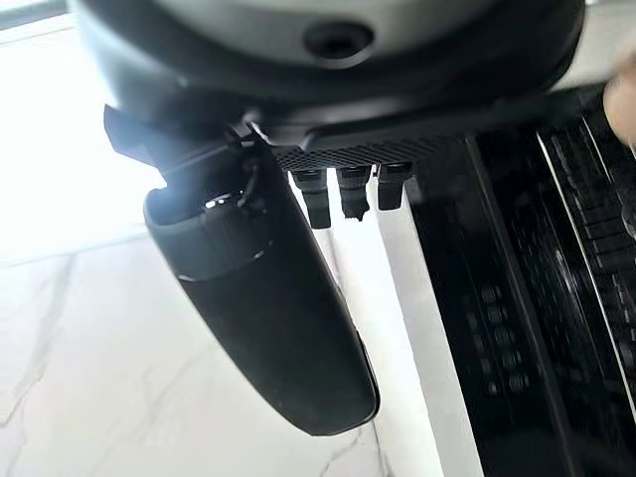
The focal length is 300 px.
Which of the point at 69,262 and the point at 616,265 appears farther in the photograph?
the point at 69,262

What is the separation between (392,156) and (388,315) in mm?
294

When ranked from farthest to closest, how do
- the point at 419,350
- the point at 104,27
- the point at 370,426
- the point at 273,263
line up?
the point at 370,426 > the point at 419,350 > the point at 273,263 > the point at 104,27

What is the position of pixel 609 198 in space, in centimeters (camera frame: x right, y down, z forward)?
(35.7, -6.1, 36.0)

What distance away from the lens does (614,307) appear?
345mm

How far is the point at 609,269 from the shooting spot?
0.351 metres

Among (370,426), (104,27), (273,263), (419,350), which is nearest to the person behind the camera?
(104,27)

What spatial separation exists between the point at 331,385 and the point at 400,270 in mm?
239

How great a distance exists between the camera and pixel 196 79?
0.044 metres

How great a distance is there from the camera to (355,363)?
0.271 feet

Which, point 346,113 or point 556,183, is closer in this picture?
point 346,113

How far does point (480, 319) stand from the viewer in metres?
0.331

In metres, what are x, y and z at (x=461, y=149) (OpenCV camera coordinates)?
(0.179, -0.123, 0.370)

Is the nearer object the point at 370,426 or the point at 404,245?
the point at 404,245

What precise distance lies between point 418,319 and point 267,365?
254 mm

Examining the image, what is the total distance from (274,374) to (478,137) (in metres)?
0.406

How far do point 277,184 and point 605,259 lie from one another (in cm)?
45.8

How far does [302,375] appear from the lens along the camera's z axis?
0.243 ft

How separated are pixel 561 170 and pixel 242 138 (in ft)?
1.499

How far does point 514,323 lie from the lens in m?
0.332

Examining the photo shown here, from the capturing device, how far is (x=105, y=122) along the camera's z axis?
0.167ft

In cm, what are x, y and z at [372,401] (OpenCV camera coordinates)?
(1.7, 4.6, 9.0)

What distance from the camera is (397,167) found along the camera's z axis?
134 millimetres
